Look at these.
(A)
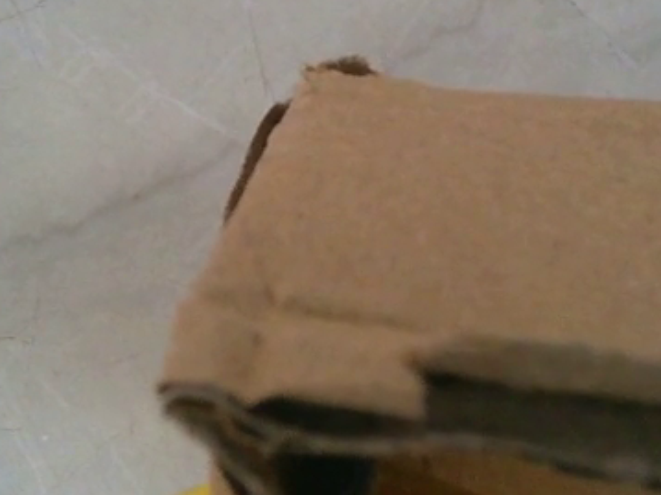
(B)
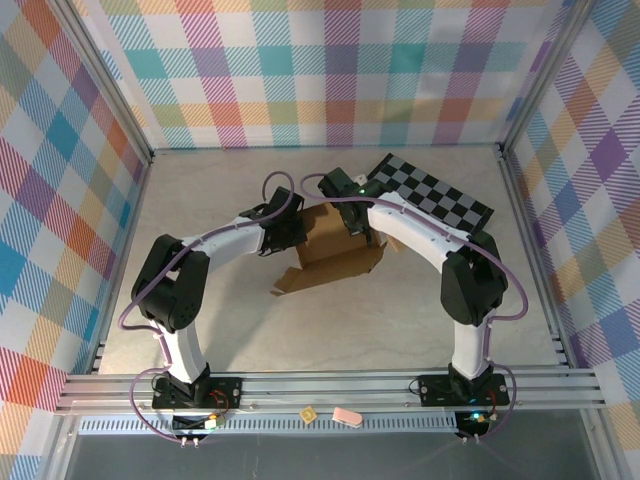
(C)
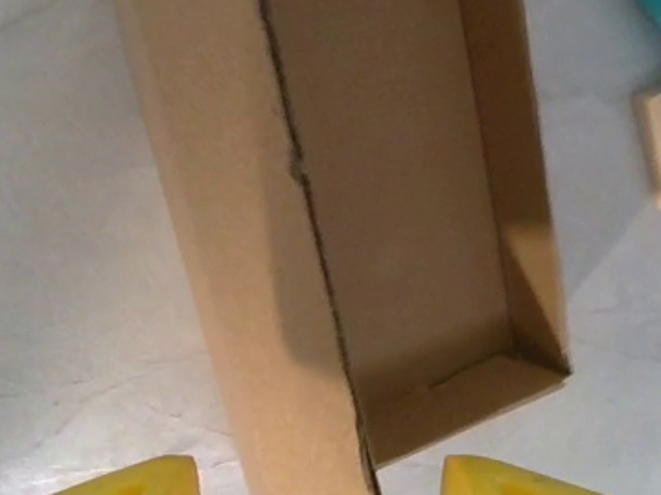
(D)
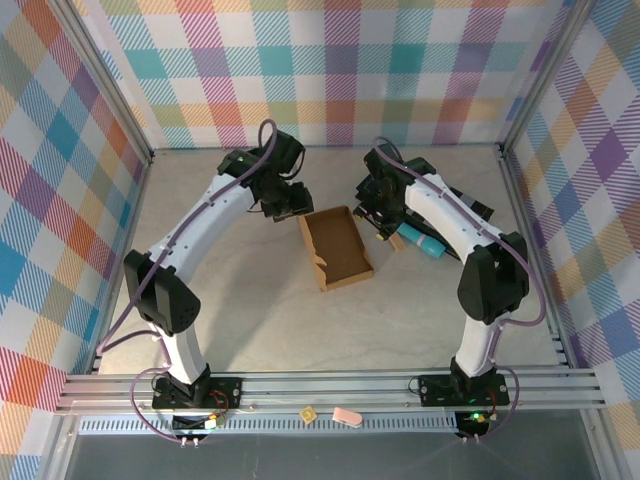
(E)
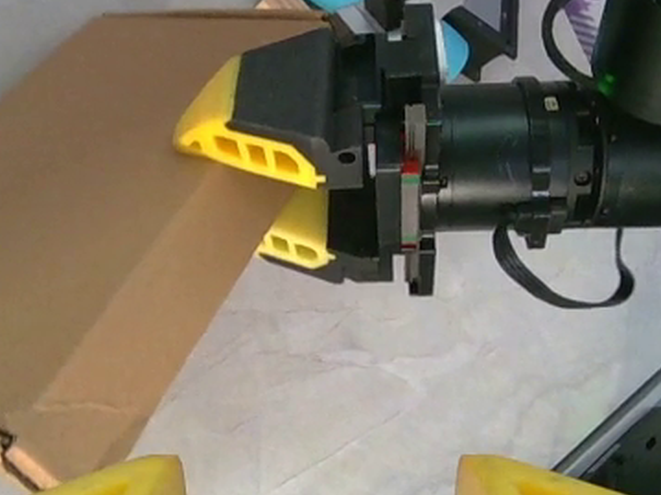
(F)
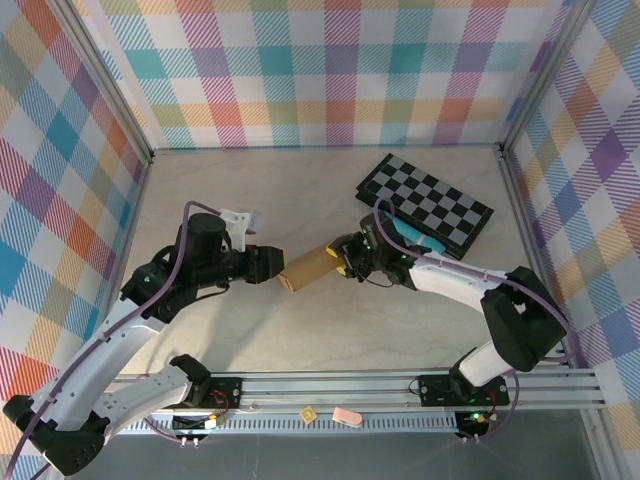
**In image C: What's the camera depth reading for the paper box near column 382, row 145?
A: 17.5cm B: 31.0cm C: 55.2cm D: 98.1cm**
B: 31.0cm

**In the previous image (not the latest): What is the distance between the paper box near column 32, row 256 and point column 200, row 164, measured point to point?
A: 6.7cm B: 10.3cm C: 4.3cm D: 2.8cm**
A: 6.7cm

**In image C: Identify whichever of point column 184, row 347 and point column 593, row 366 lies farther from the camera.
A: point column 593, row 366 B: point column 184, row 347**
A: point column 593, row 366

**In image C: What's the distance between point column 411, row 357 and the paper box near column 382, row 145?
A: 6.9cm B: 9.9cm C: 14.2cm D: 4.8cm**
B: 9.9cm

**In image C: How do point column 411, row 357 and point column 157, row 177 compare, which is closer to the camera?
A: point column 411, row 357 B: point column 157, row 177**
B: point column 157, row 177

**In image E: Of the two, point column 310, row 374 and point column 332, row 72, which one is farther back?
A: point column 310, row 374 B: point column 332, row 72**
A: point column 310, row 374

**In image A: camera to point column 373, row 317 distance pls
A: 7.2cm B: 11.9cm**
A: 7.2cm

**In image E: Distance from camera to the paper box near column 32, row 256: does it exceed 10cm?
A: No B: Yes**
B: Yes

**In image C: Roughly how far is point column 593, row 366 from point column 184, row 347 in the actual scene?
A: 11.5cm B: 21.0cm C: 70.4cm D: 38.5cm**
B: 21.0cm

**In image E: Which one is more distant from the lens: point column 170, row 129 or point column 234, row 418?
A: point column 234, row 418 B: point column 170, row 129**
A: point column 234, row 418

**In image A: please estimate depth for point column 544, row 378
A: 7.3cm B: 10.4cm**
A: 7.3cm

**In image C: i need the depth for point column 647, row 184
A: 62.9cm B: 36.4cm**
B: 36.4cm

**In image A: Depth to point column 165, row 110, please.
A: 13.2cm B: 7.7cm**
A: 13.2cm

